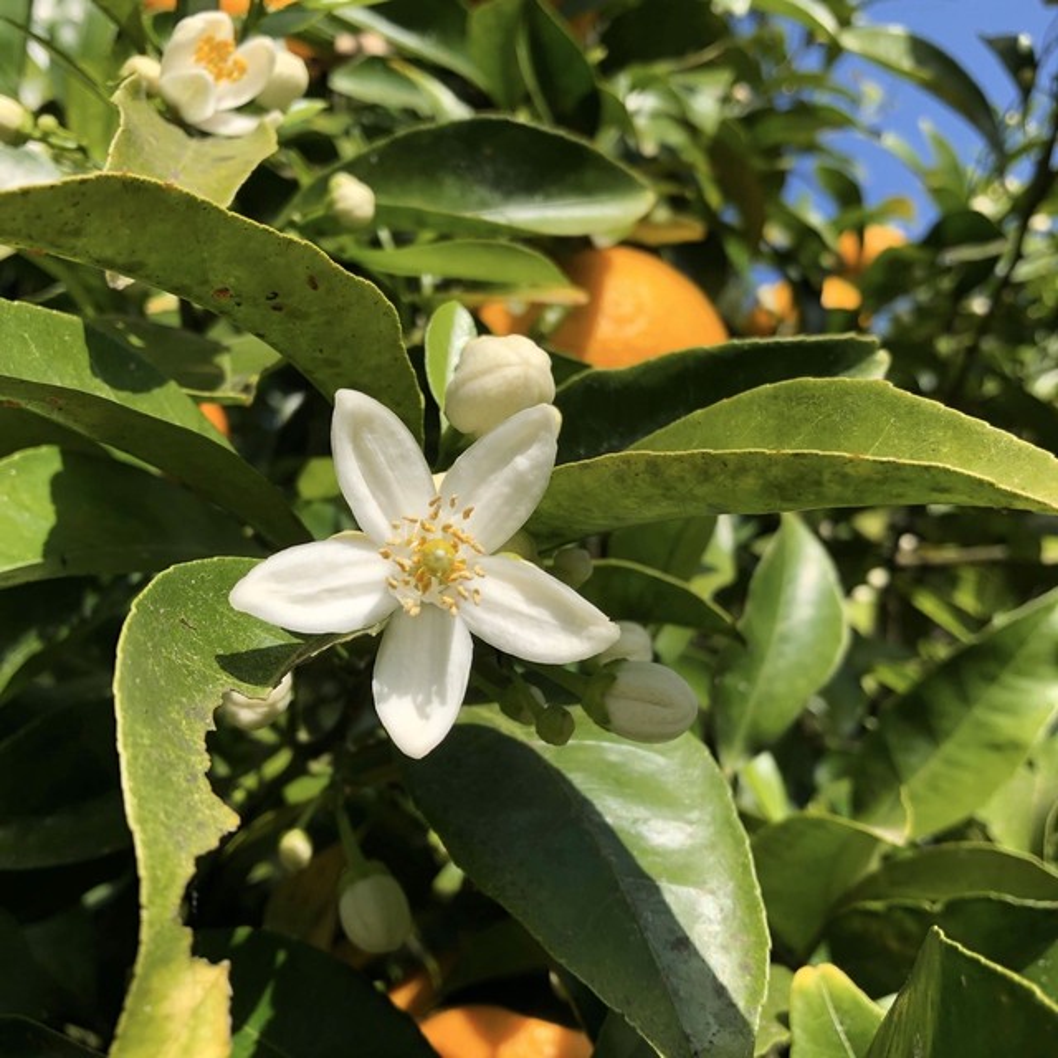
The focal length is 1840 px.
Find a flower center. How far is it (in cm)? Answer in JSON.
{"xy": [433, 559], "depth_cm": 22.1}
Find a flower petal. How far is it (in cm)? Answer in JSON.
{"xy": [319, 587], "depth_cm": 21.4}
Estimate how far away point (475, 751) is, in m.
0.246
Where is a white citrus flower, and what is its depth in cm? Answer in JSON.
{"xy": [428, 566], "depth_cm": 22.1}
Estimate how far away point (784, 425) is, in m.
0.213
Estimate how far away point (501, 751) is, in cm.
24.7
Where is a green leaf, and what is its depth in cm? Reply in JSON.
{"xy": [176, 787], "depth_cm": 18.6}
